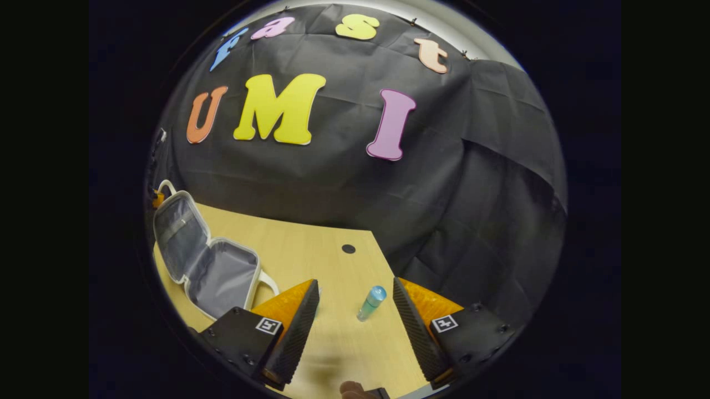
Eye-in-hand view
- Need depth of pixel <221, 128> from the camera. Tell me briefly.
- Looks like 489 mm.
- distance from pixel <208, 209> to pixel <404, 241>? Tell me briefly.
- Roughly 1011 mm.
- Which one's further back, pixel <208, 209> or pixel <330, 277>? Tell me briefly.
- Looks like pixel <208, 209>.
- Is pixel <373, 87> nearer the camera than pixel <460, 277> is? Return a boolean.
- True
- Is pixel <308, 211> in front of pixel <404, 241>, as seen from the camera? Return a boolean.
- True
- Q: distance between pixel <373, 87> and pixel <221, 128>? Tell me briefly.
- Just about 628 mm.
